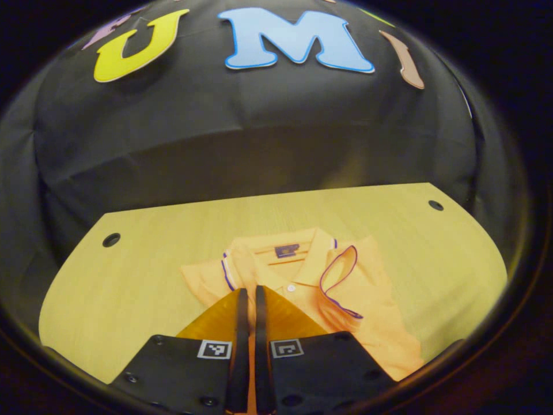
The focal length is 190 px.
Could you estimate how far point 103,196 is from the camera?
403 millimetres

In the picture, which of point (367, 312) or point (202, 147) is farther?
point (202, 147)

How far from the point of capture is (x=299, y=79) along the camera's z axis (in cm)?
33.4

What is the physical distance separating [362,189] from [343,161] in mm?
110

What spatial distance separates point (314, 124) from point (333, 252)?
324 mm

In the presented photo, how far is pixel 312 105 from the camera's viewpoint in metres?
0.36

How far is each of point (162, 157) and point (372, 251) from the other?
50.7 centimetres

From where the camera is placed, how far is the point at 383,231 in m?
0.32

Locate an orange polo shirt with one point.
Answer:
(342, 300)

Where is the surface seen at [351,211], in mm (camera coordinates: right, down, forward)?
(171, 10, 394)

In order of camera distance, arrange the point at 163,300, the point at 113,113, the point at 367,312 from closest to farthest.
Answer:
the point at 367,312 → the point at 163,300 → the point at 113,113

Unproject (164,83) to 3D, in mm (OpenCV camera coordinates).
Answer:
(-262, -363, 296)

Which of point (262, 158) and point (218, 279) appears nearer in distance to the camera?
point (218, 279)

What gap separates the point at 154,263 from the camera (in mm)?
265

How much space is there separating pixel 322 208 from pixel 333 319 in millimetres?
290

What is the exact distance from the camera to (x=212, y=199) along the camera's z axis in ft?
1.54

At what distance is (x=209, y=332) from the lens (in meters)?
0.07

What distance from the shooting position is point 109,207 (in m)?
0.43
